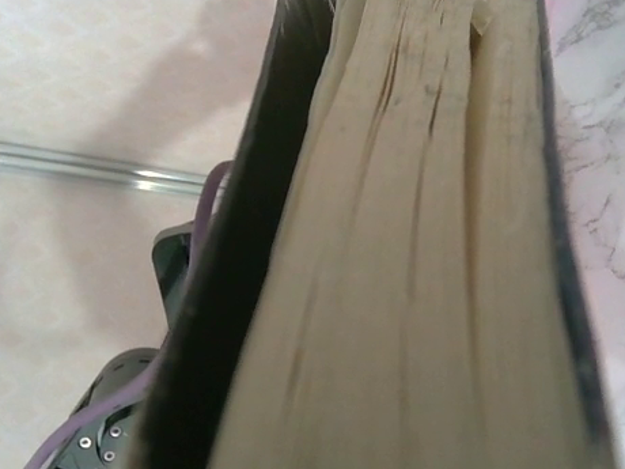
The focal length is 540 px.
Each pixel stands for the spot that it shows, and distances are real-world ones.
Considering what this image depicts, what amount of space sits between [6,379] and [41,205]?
26.4 cm

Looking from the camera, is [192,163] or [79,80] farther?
[192,163]

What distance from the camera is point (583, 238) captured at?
0.358 m

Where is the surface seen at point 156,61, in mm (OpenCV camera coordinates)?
(-188, -209, 669)

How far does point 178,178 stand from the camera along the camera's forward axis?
0.924m

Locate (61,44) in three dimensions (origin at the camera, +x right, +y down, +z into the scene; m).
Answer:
(-0.287, -0.219, 0.642)

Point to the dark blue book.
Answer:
(400, 268)

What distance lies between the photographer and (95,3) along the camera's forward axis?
586 millimetres

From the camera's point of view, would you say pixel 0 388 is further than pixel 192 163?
No

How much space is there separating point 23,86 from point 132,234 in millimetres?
268

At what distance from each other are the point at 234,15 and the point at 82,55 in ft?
0.650

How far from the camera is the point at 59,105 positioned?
0.753 meters

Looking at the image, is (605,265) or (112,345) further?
(112,345)

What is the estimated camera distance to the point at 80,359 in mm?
789

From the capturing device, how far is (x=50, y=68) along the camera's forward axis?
26.86 inches

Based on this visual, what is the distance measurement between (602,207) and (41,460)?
1.201ft

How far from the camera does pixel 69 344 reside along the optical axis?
79.3 centimetres

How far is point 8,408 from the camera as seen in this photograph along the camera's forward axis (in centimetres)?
73.6
